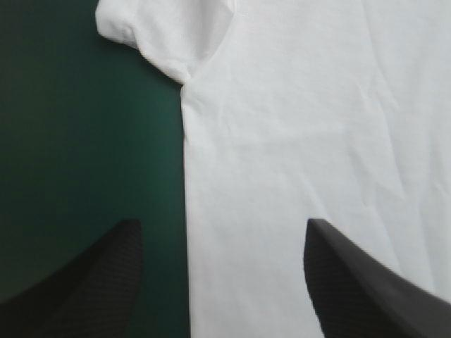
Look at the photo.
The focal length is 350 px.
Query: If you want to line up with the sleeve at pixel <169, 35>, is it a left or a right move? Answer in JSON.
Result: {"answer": "left"}
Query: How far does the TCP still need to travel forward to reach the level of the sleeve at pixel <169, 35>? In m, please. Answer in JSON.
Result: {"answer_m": 0.123}
